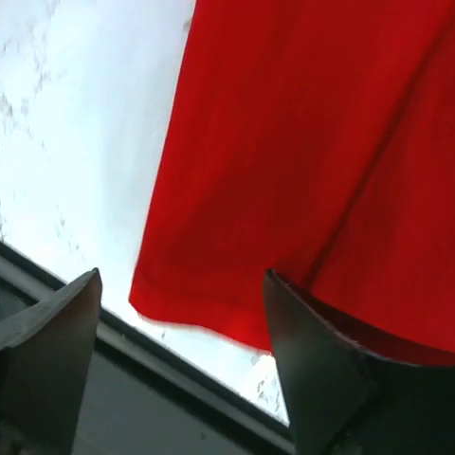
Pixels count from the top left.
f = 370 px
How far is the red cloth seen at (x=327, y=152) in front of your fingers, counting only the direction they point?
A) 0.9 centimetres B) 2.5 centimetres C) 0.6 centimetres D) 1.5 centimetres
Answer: B
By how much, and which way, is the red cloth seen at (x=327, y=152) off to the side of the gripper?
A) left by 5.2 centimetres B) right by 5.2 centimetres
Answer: B
